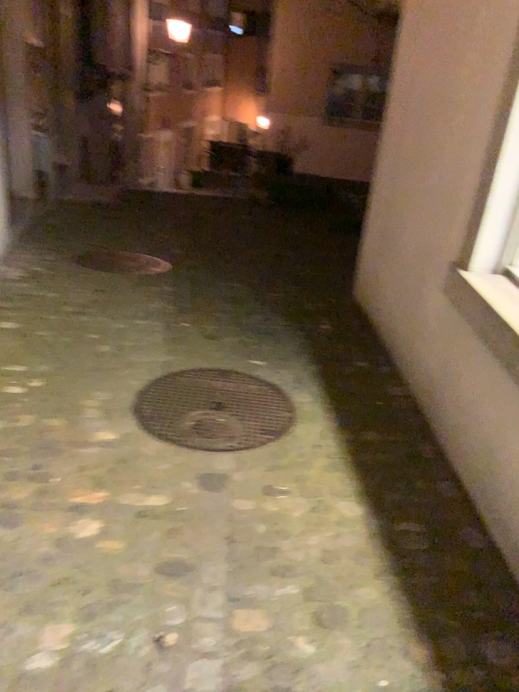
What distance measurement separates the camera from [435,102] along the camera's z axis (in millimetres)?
2484

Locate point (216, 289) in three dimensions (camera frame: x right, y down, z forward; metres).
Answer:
(-0.30, -0.35, 4.07)

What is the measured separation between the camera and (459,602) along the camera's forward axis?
161cm

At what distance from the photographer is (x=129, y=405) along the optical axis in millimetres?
2441

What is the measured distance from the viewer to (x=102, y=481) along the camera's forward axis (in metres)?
1.96

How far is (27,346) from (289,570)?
1.82 meters

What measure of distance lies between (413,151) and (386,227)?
1.49ft

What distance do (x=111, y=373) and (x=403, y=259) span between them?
149 centimetres

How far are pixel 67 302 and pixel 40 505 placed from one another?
187 cm

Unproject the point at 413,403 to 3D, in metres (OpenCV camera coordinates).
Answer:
(0.69, 0.29, 2.55)

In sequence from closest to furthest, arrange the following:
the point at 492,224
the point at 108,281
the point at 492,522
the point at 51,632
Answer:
the point at 51,632
the point at 492,522
the point at 492,224
the point at 108,281

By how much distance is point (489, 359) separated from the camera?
1804 mm

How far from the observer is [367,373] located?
2.98 metres

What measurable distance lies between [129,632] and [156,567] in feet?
0.73

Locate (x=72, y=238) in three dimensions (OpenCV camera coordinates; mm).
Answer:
(-1599, -867, 4941)

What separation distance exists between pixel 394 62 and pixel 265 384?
6.35ft

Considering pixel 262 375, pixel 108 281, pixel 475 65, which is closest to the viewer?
pixel 475 65

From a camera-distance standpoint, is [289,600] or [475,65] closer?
[289,600]

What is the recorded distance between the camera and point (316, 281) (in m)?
4.58

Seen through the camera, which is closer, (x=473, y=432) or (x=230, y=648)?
(x=230, y=648)

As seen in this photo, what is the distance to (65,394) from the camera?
8.07ft

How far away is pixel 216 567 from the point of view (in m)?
1.65

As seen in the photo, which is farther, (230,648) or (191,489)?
(191,489)
